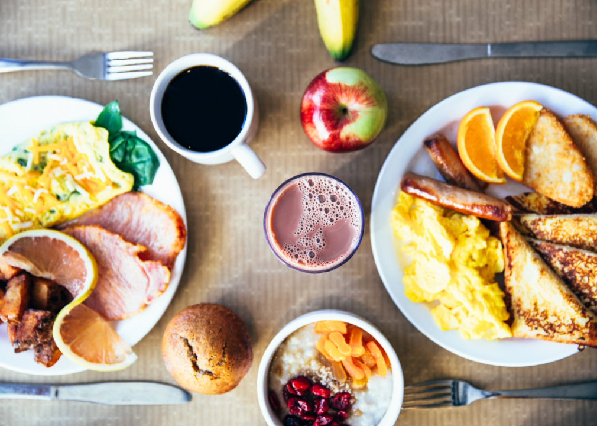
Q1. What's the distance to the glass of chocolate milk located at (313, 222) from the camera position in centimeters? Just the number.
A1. 42.2

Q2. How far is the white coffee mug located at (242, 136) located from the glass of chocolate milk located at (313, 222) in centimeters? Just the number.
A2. 9.5

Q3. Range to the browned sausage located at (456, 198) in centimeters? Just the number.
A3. 42.2

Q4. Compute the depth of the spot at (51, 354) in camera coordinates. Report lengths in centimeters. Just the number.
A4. 44.7

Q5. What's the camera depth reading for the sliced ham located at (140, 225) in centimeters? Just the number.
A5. 47.0

